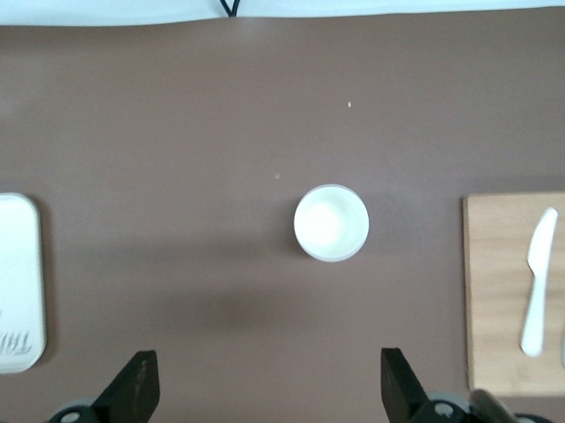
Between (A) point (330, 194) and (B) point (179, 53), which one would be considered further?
(B) point (179, 53)

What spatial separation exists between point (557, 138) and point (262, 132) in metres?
0.366

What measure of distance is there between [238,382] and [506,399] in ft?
1.073

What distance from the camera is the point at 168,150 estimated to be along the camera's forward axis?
1.583 ft

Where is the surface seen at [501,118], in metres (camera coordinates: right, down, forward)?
(0.271, -0.116, 0.458)

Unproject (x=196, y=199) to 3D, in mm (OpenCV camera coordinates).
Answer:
(-107, -15, 477)

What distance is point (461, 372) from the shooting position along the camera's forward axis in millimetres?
447

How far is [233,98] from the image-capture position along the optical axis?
18.91 inches

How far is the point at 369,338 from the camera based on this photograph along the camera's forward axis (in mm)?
456

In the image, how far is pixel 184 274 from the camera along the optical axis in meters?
0.474

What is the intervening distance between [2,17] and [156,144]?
26.7 centimetres

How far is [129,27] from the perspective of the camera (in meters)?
0.493

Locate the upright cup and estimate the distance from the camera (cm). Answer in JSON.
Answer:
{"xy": [330, 223], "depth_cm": 45.5}

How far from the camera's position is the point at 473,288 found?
17.27 inches

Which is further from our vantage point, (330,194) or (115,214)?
(115,214)

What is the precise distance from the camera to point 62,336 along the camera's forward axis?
1.572 ft

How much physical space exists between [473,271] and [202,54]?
430mm
